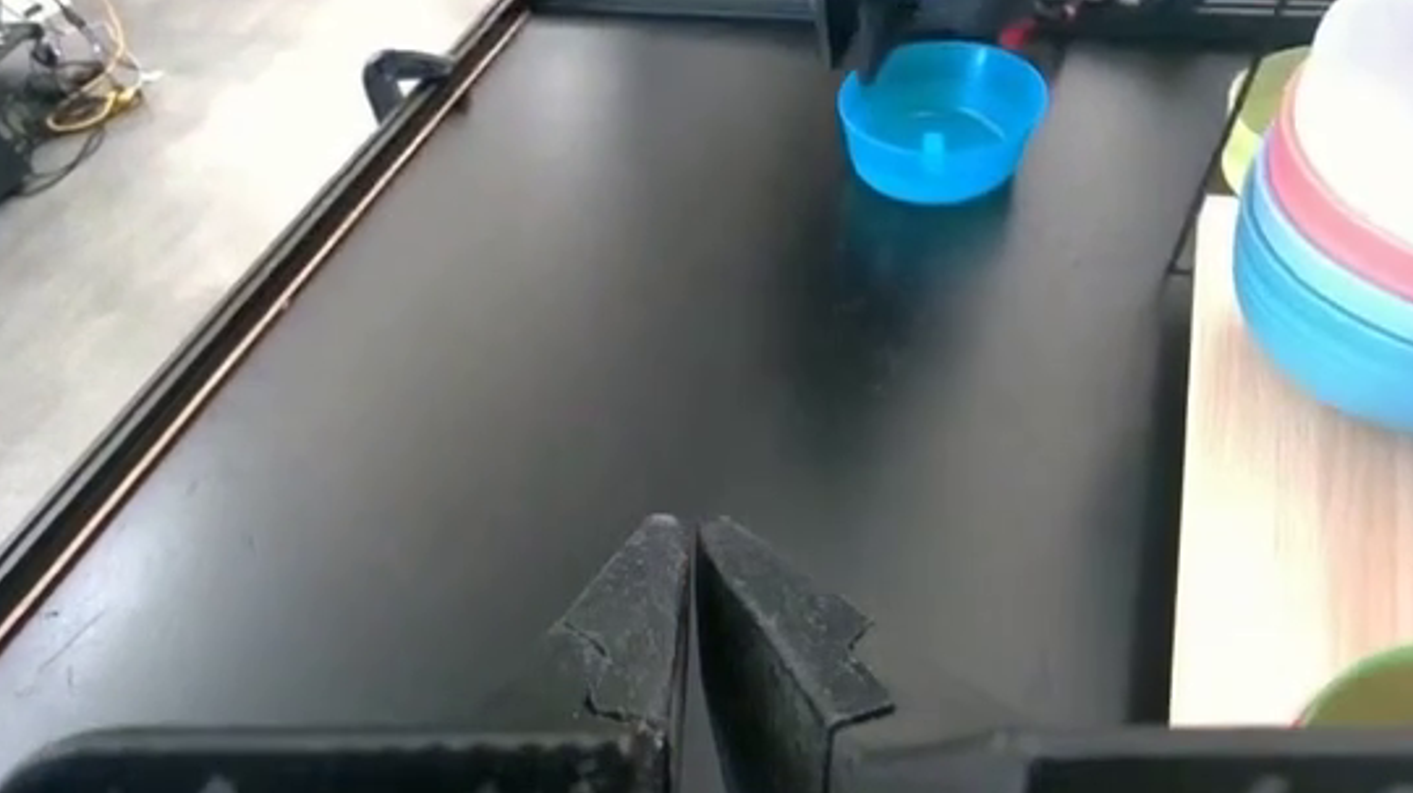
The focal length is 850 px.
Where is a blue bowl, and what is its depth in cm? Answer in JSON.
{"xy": [945, 116], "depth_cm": 54.7}
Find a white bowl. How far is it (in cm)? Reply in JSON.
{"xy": [1369, 82], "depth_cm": 26.3}
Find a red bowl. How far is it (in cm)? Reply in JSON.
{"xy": [1346, 236], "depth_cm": 26.3}
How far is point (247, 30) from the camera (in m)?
3.285
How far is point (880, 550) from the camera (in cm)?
38.5
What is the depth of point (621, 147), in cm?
61.7
